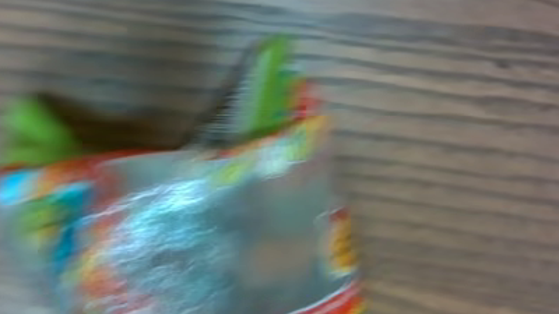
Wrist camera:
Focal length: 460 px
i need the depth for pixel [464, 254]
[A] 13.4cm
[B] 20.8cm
[B]
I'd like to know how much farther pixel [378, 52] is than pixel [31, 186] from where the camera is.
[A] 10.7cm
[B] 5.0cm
[B]
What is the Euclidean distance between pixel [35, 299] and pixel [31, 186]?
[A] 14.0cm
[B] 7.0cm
[B]
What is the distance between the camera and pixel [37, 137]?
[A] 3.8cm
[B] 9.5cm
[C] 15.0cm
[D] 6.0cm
[C]
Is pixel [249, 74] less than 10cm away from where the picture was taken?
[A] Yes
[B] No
[B]
